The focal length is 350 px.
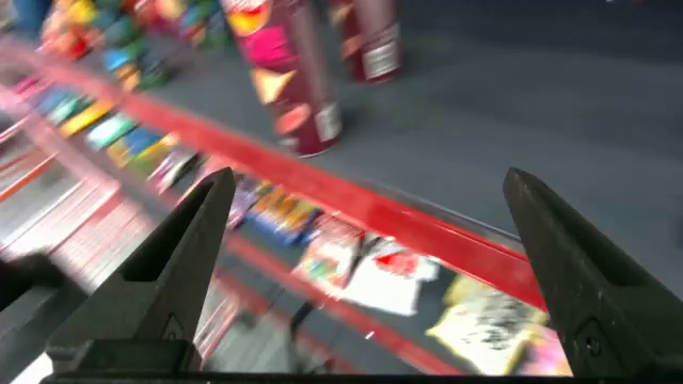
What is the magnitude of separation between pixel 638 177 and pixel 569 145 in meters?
0.06

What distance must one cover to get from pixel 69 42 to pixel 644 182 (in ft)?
3.08

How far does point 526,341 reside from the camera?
57.5 cm

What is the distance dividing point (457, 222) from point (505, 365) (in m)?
0.42

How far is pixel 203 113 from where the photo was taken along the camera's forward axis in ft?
1.49

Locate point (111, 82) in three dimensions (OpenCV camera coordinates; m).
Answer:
(-0.387, -0.185, 0.584)

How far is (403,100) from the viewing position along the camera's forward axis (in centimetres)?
39.2

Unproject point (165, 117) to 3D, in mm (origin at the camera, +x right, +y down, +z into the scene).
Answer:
(-250, -106, 495)

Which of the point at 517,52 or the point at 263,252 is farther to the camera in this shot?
the point at 263,252

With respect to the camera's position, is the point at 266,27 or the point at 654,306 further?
the point at 266,27

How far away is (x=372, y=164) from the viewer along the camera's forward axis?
332mm

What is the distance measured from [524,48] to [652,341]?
432 mm

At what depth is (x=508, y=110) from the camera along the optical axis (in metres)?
0.35

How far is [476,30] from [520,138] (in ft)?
0.67

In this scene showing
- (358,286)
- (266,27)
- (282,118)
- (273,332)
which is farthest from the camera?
(273,332)

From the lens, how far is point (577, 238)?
0.303ft

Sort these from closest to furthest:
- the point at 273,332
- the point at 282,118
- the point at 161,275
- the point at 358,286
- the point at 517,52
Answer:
the point at 161,275 < the point at 282,118 < the point at 517,52 < the point at 358,286 < the point at 273,332

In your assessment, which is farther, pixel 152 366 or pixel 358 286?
pixel 358 286

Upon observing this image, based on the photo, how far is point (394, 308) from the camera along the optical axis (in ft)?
2.17

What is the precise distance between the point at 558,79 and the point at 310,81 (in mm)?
265

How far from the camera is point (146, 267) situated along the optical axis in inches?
3.29

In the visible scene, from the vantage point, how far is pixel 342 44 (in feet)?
1.65

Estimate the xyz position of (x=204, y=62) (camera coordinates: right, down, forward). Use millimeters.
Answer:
(-220, -208, 557)
